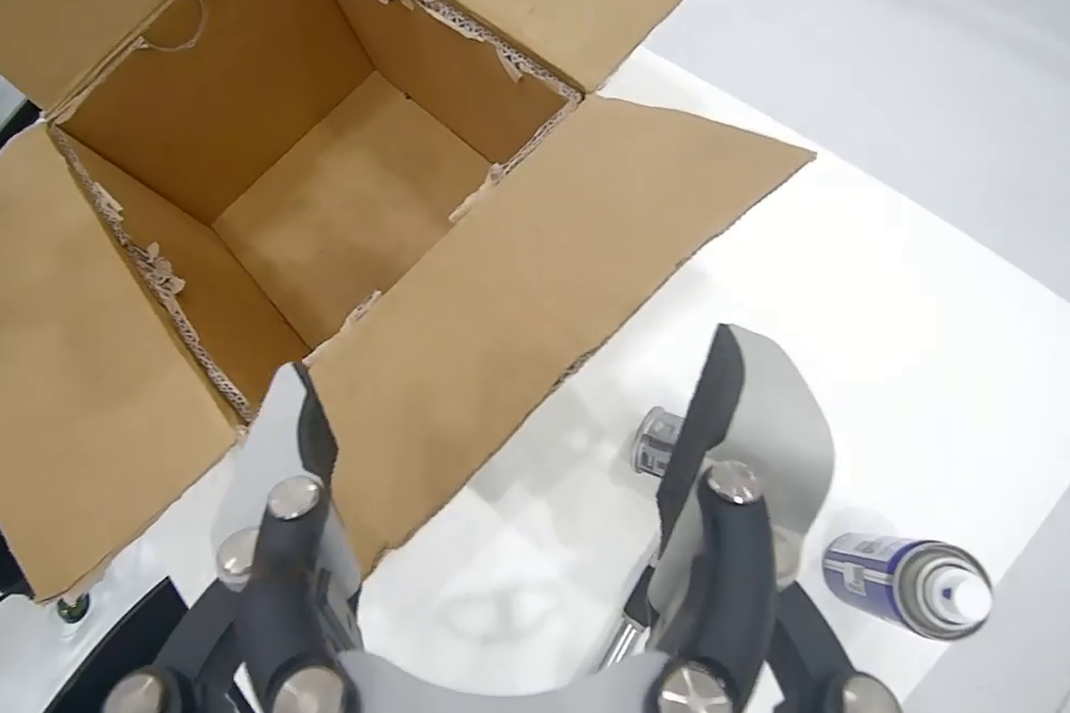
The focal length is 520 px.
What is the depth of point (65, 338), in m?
0.264
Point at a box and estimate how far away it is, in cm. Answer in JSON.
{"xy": [325, 124], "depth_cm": 48.4}
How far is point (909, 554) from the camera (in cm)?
23.4
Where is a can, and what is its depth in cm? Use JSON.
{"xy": [930, 588], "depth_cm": 21.8}
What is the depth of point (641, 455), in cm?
33.1
